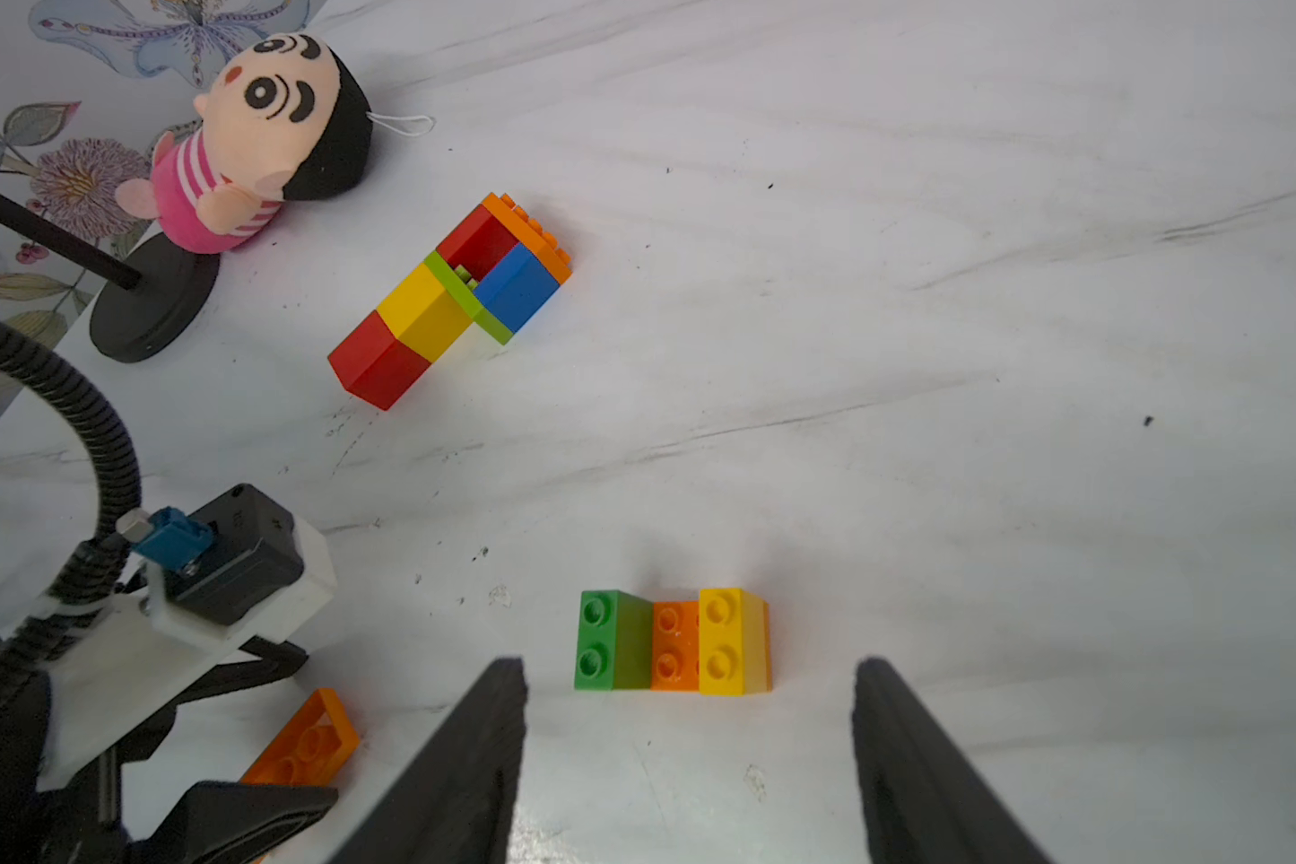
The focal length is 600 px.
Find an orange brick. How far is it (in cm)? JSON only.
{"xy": [673, 616], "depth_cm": 23.6}
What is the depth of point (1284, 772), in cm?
18.8
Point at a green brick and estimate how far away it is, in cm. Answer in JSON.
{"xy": [613, 650], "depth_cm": 21.0}
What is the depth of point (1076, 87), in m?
0.31
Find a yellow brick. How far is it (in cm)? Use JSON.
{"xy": [733, 613], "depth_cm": 21.0}
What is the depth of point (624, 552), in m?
0.28
